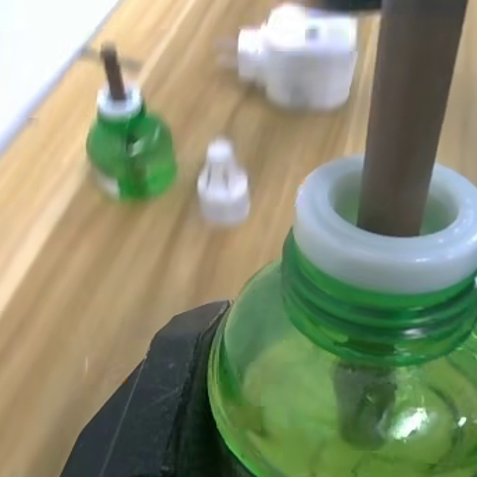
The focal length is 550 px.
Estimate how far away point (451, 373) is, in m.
0.07
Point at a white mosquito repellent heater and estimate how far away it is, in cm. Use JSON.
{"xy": [297, 54], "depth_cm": 32.3}
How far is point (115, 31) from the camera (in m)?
0.39
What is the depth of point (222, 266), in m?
0.28
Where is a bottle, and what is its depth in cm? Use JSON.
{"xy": [368, 454], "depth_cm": 6.5}
